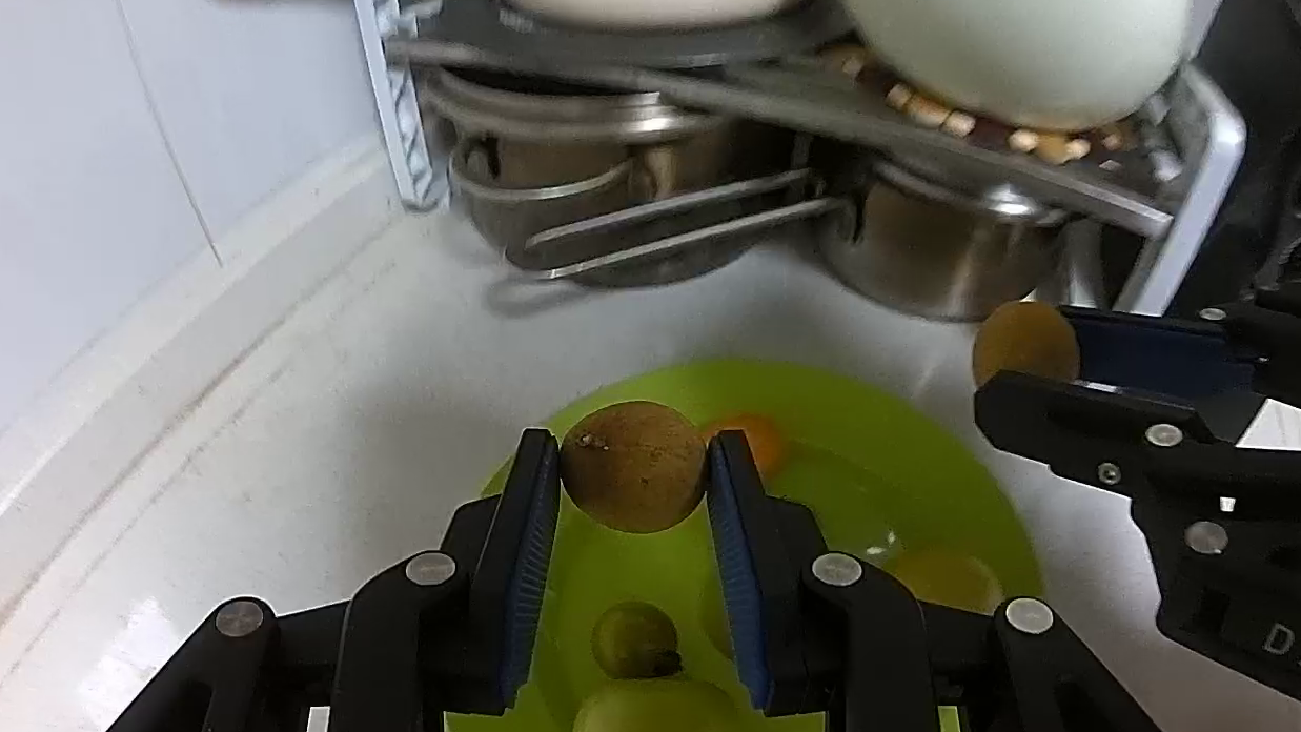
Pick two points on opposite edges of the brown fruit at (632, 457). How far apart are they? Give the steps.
True size ≈ 2.4 cm
Edges: (632, 402), (632, 531)
Apparent size = 531 - 402 = 129 px
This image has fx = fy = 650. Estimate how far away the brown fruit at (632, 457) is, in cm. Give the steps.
Distance = focal length · true size / apparent size = 650 · 2.4 / 129 = 12.1 cm
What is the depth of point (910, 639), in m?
0.062
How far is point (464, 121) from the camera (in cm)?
28.0
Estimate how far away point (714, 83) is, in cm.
24.3
